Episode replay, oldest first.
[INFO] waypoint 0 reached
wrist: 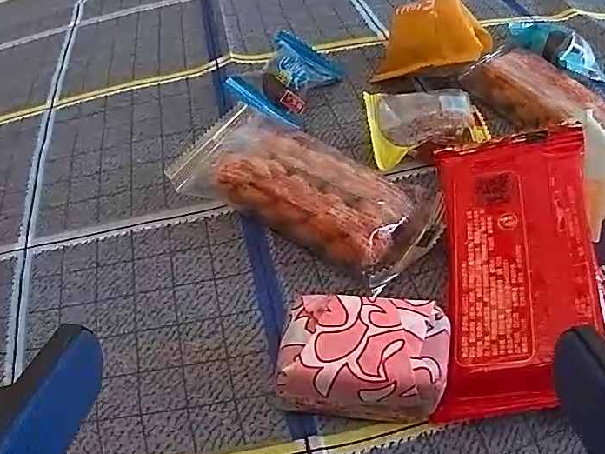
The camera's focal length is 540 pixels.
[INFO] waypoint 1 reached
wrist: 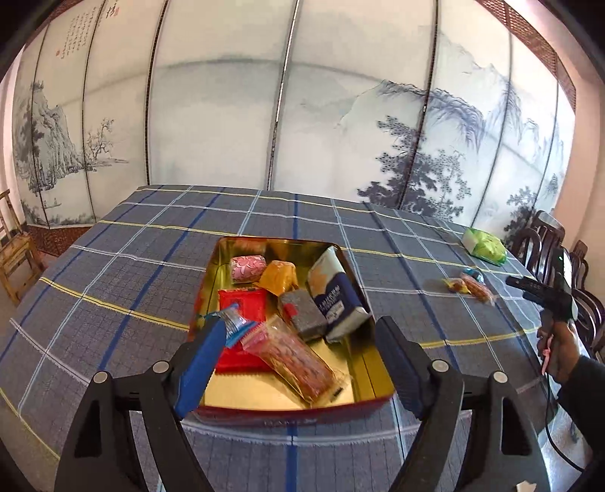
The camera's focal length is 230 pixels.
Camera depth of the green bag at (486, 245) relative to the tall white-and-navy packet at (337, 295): farther.
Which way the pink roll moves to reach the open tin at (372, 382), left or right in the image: right.
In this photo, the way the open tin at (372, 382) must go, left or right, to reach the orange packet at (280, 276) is left.
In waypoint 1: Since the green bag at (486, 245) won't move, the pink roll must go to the right in the image to meet it.
